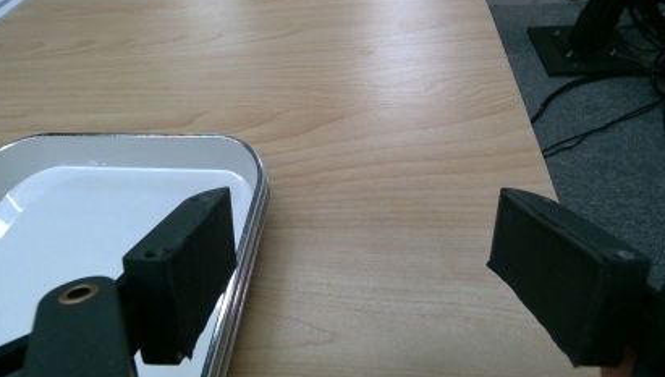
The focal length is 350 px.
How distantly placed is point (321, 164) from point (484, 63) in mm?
134

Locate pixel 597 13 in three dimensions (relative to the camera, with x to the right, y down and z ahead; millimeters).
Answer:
(879, -579, 1146)

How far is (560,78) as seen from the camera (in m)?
1.21

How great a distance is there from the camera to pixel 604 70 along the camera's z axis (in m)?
1.18

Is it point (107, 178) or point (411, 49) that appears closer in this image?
point (107, 178)

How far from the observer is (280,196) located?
0.18 meters

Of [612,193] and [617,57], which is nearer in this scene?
[612,193]

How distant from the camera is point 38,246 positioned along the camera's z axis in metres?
0.17

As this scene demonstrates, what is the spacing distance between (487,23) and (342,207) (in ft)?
0.64

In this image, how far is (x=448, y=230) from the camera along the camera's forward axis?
0.536ft

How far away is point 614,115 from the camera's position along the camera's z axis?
1088 mm

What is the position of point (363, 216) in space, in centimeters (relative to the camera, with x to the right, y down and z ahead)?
(1.5, 1.3, 17.3)

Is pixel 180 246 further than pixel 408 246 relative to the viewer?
No

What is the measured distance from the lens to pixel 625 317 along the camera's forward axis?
2.47 inches

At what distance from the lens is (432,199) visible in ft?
0.57

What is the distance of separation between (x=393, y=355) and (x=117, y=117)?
229mm

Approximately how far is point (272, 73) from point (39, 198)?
0.518 feet

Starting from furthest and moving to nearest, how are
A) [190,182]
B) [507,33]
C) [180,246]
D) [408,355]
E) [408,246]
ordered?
1. [507,33]
2. [190,182]
3. [408,246]
4. [408,355]
5. [180,246]

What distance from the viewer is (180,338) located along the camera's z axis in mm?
69

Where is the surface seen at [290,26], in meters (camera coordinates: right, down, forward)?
(-0.034, -0.133, 0.287)

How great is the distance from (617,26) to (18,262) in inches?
69.46

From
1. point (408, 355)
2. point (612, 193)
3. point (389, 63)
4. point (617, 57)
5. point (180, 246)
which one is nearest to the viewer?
point (180, 246)

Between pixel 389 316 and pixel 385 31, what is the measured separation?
214 mm
